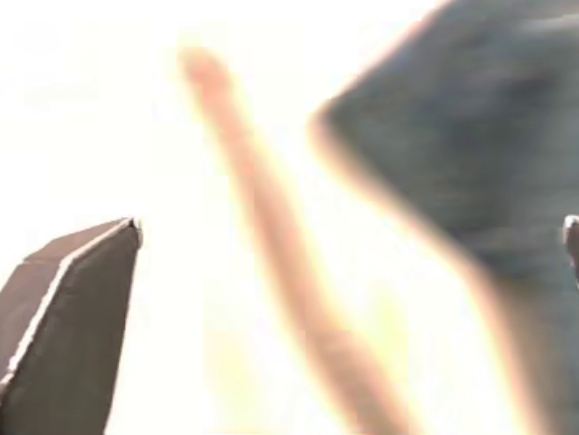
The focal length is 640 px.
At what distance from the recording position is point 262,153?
0.614 feet

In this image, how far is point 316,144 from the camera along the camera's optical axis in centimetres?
19.3

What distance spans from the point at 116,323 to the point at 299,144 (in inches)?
4.12

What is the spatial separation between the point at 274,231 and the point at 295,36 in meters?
0.08

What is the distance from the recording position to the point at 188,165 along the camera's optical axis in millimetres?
180

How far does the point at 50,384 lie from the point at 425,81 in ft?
0.57

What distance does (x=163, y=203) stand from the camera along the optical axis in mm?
171

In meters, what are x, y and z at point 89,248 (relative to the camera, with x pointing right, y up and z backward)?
(-0.027, -0.004, -0.086)

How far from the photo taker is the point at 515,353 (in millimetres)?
162

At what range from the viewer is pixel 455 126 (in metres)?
0.20

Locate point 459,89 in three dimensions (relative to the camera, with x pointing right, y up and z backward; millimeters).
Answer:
(57, 43, -214)

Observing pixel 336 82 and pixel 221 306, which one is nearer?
pixel 221 306

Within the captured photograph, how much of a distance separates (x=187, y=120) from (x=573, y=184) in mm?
119

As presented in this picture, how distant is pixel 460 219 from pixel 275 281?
58mm

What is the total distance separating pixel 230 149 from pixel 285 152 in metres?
0.02

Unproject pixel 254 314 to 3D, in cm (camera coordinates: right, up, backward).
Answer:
(-0.9, -2.3, -15.6)

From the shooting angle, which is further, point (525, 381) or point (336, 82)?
point (336, 82)

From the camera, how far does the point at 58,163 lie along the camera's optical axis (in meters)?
0.17

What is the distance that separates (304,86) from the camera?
20.7 centimetres

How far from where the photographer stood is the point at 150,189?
0.17m

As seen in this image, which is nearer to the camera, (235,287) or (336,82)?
(235,287)
